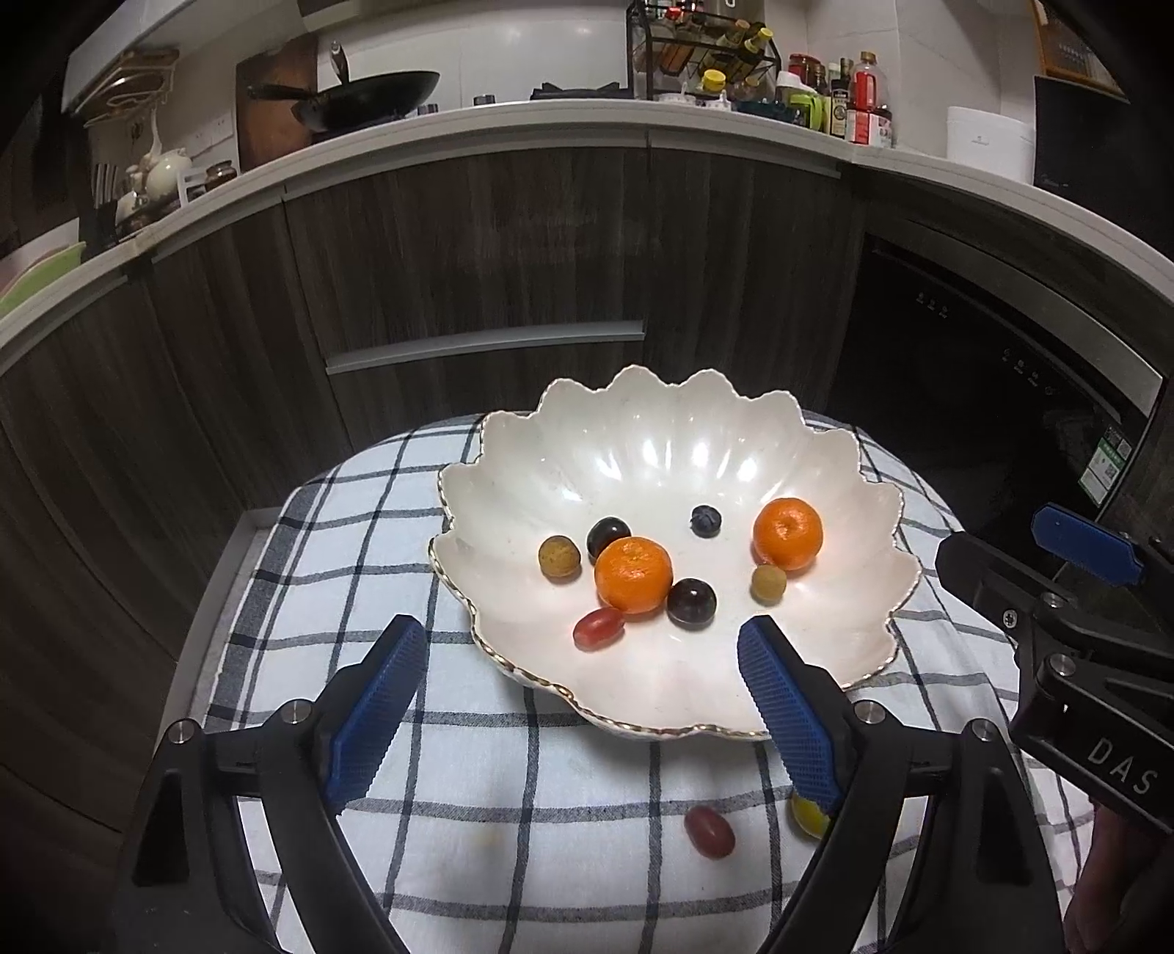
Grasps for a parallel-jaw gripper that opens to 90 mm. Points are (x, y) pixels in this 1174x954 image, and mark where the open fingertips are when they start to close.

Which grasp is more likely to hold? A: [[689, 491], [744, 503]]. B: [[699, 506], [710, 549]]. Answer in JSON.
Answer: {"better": "B", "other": "misses"}

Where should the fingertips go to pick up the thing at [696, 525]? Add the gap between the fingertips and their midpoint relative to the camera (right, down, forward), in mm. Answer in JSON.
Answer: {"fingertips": [[676, 520], [734, 533]], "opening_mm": 42, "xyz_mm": [85, 18, 299]}

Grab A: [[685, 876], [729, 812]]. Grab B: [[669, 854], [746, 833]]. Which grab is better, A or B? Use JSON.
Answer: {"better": "B", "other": "blocked"}

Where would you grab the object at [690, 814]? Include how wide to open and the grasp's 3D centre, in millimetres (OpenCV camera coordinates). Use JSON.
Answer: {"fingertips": [[636, 845], [771, 822]], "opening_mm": 67, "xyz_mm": [59, 157, 162]}

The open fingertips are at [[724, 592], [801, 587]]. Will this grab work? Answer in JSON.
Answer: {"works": true}

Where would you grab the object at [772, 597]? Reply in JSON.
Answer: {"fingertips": [[722, 594], [803, 586]]}

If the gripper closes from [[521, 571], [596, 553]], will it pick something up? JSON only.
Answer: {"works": true}

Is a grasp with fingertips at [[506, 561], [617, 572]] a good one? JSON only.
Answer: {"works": false, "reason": "blocked"}

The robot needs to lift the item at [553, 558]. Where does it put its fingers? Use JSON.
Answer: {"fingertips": [[558, 532], [561, 606]]}

